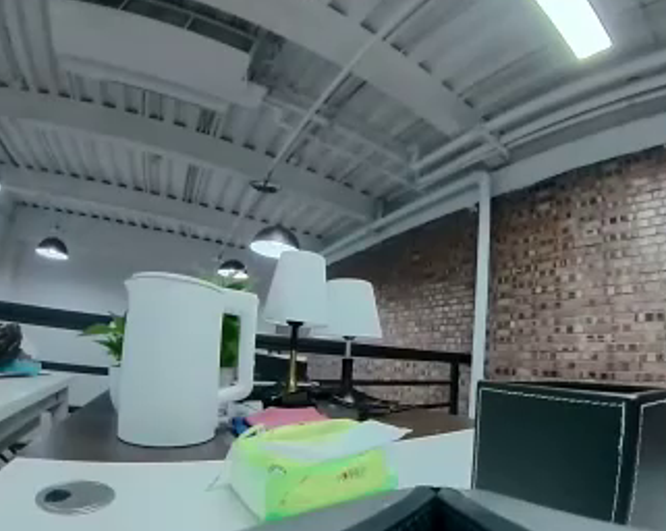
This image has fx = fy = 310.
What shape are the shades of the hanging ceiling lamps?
Rounded domes

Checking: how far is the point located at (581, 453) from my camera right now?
0.07 m

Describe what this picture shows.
A white kettle, a bright yellow-green pack of tissues, two table lamps and a black box with pale stitching sit on tabletops in a room with a brick wall and hanging lights.

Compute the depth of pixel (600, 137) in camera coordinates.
1.79 m

